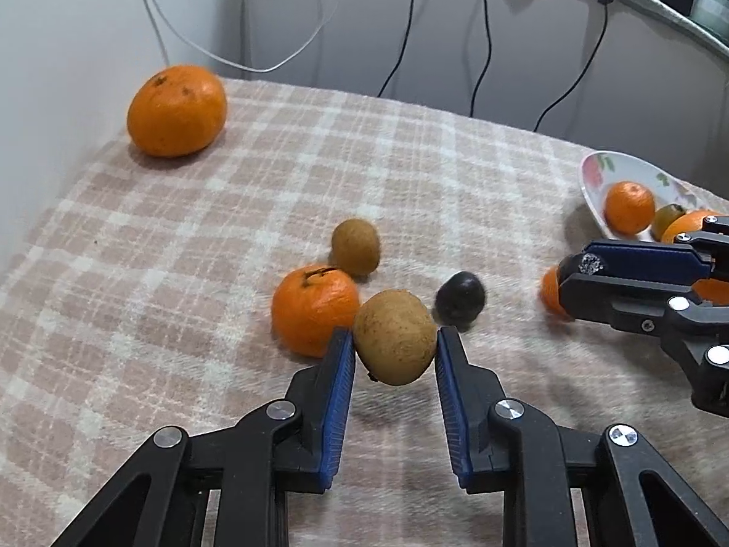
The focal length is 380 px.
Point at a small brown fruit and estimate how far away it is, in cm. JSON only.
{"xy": [394, 324], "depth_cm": 10.8}
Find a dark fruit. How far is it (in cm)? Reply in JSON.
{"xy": [462, 299], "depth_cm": 16.5}
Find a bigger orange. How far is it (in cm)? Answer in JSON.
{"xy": [178, 113], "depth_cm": 19.6}
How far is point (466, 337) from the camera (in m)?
0.17
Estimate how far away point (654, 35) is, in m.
0.39
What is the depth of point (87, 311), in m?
0.13
